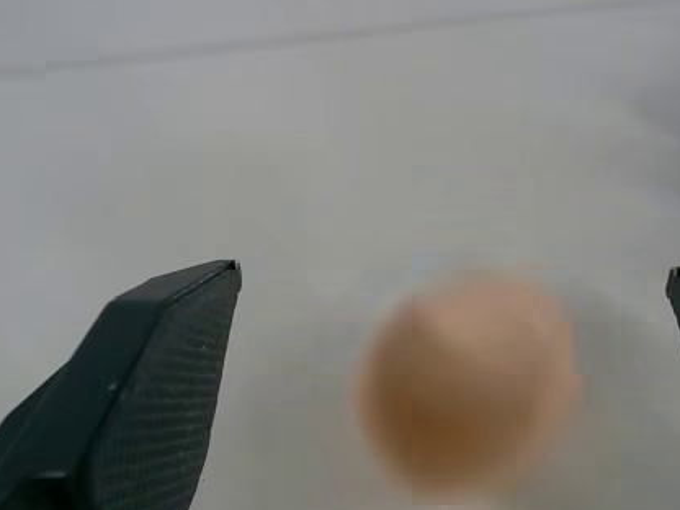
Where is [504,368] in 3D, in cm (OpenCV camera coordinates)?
(3.2, 2.2, 12.2)

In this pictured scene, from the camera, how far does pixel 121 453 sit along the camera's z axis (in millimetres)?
65

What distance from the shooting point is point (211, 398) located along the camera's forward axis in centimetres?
9.2

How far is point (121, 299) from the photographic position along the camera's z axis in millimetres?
78

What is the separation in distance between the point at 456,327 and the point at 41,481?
0.281 ft

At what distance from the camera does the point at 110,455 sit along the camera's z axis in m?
0.063

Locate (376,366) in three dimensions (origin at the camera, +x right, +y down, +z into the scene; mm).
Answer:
(7, 22, 128)

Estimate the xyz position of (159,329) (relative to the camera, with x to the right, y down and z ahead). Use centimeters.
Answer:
(-2.0, 0.8, 7.4)

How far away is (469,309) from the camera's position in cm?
13.0

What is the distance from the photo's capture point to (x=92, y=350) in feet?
0.230

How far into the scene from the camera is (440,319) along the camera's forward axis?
0.130 meters

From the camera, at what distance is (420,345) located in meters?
0.127

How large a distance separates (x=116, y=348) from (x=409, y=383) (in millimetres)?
66

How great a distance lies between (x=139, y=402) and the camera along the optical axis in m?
0.068
